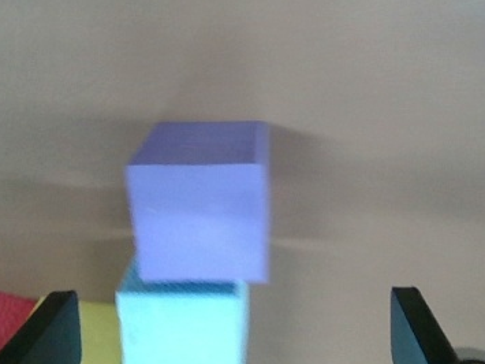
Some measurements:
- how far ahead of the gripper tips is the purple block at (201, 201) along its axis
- about 0.068 m
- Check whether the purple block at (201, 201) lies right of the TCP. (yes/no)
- no
